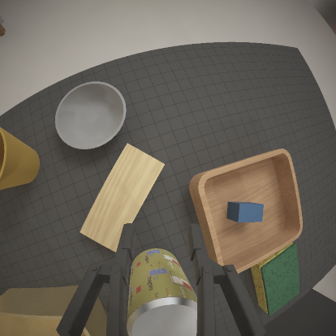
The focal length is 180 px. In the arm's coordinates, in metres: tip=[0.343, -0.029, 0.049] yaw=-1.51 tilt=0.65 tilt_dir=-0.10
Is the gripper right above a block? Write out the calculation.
Block: pixel (121, 196)
Spot straight below the gripper: (153, 213)
Offset right in the picture ≈ -0.039 m
Offset up in the picture ≈ 0.022 m
Picture right, in the arm's axes = (cos(yaw), sin(yaw)) = (cos(-1.51), sin(-1.51)) = (0.061, -0.998)
Picture up, in the arm's axes = (-sin(yaw), cos(yaw)) = (0.998, 0.061)
Move = offset right × picture right + offset up × picture up = -0.039 × (0.061, -0.998) + 0.022 × (0.998, 0.061) = (0.020, 0.040) m
New position = tip + move = (0.343, -0.029) + (0.020, 0.040) = (0.363, 0.011) m
Length of the move = √(0.020² + 0.040²) = 0.045 m
Lined up (within 0.02 m)? 0.045 ≥ 0.02, so no
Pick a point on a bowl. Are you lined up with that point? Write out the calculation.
Bowl: pixel (90, 115)
Spot straight below the gripper: (153, 213)
Offset right in the picture ≈ -0.085 m
Offset up in the picture ≈ 0.129 m
Picture right, in the arm's axes = (cos(yaw), sin(yaw)) = (cos(-1.51), sin(-1.51)) = (0.061, -0.998)
Picture up, in the arm's axes = (-sin(yaw), cos(yaw)) = (0.998, 0.061)
Move = offset right × picture right + offset up × picture up = -0.085 × (0.061, -0.998) + 0.129 × (0.998, 0.061) = (0.124, 0.093) m
New position = tip + move = (0.343, -0.029) + (0.124, 0.093) = (0.467, 0.064) m
Length of the move = √(0.124² + 0.093²) = 0.155 m
Lined up (within 0.02 m)? 0.155 ≥ 0.02, so no
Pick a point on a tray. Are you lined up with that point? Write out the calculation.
Tray: pixel (248, 188)
Spot straight below the gripper: (153, 213)
Offset right in the picture ≈ 0.138 m
Offset up in the picture ≈ 0.034 m
Picture right, in the arm's axes = (cos(yaw), sin(yaw)) = (cos(-1.51), sin(-1.51)) = (0.061, -0.998)
Picture up, in the arm's axes = (-sin(yaw), cos(yaw)) = (0.998, 0.061)
Move = offset right × picture right + offset up × picture up = 0.138 × (0.061, -0.998) + 0.034 × (0.998, 0.061) = (0.042, -0.136) m
New position = tip + move = (0.343, -0.029) + (0.042, -0.136) = (0.385, -0.165) m
Length of the move = √(0.042² + (-0.136)²) = 0.142 m
Lined up (within 0.02 m)? 0.142 ≥ 0.02, so no
